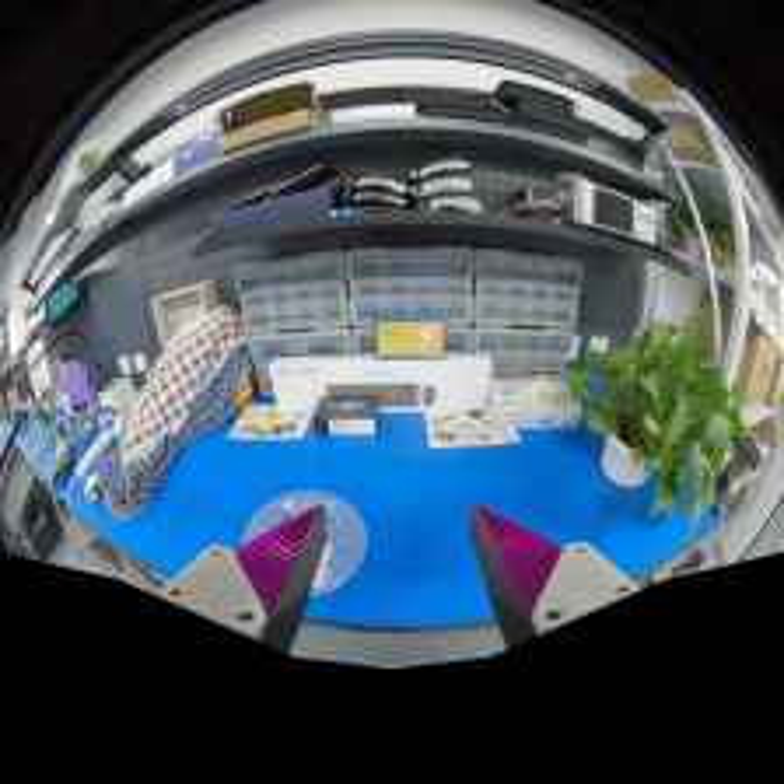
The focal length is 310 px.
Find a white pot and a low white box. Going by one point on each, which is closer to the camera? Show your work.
White pot: at (617, 467), depth ≈ 46.7 cm
Low white box: at (456, 383), depth ≈ 70.2 cm
Comparison: 46.7 < 70.2
Closer to the camera: white pot
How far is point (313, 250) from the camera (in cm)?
76.9
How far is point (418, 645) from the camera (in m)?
0.831
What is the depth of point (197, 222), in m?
0.706
